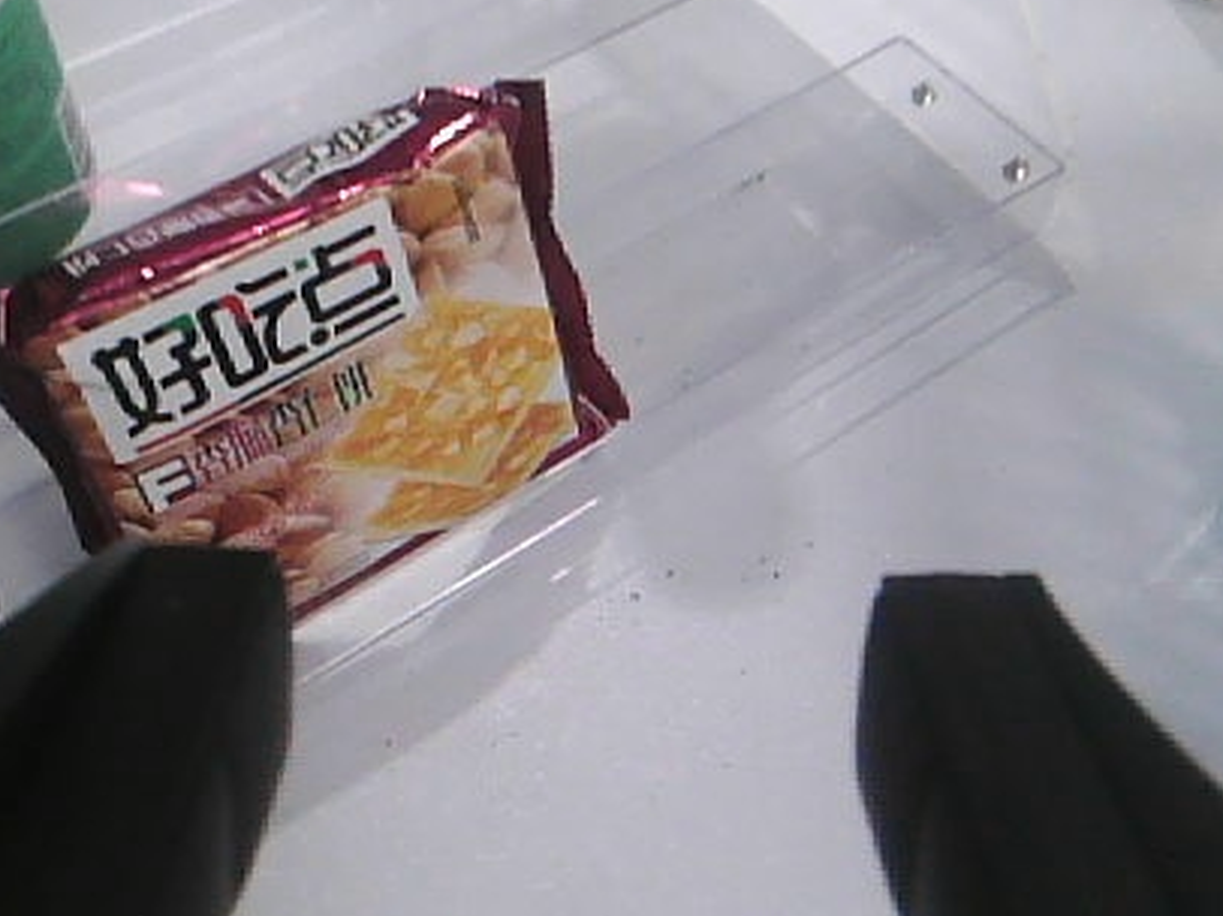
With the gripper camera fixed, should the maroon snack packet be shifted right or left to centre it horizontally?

right

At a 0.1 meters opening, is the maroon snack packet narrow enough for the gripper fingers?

Nope

